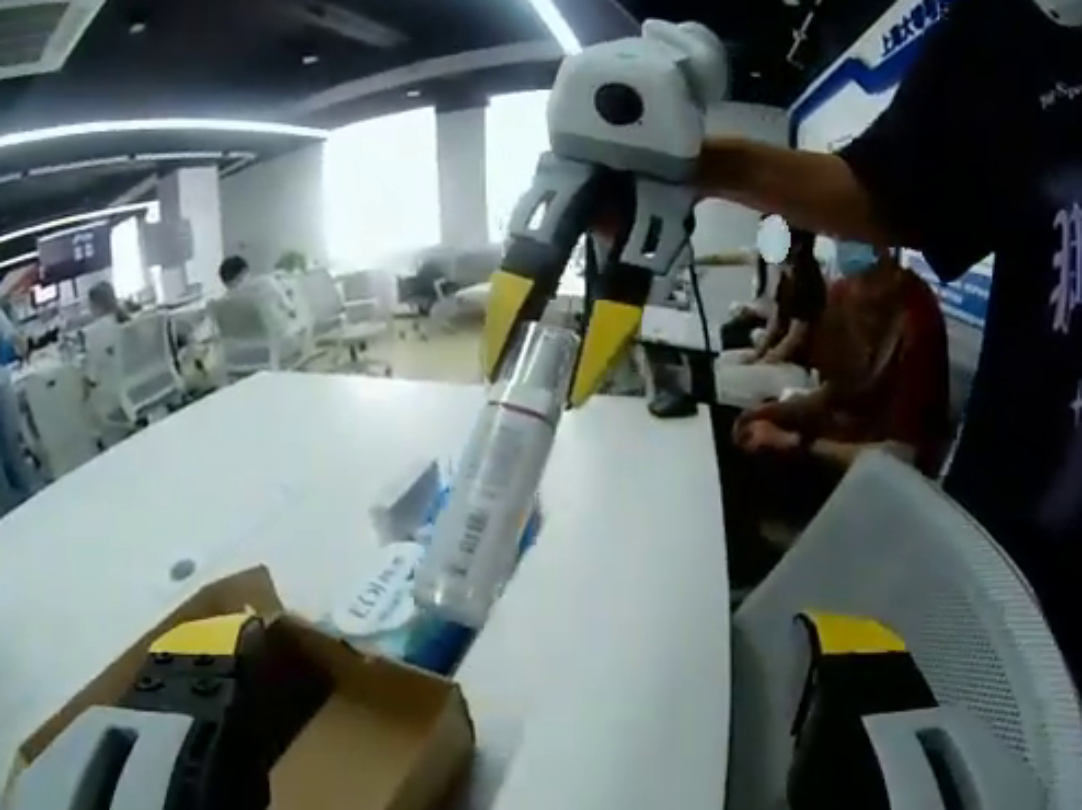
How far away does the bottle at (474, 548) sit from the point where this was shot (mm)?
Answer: about 155 mm
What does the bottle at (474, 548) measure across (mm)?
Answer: about 29 mm
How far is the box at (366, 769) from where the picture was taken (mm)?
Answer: about 252 mm
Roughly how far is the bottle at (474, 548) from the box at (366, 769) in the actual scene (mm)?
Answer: about 249 mm
